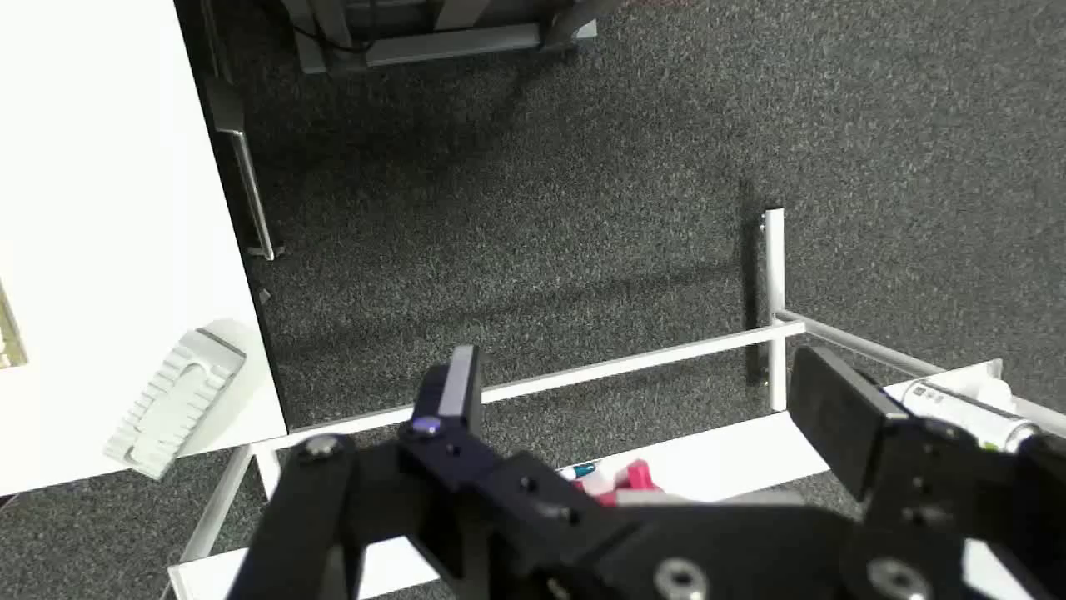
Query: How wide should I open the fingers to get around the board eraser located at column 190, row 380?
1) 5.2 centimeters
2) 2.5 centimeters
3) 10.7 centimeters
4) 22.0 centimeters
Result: 1)
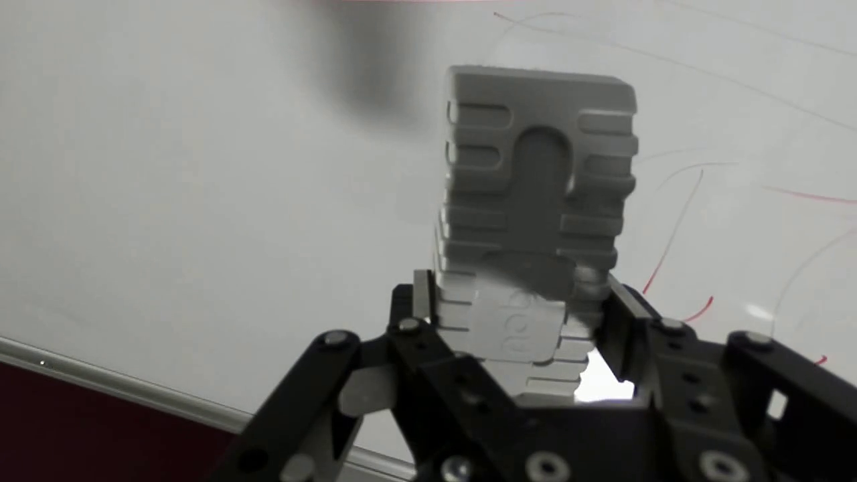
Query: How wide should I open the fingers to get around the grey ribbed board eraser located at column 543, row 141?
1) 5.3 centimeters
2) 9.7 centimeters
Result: 1)
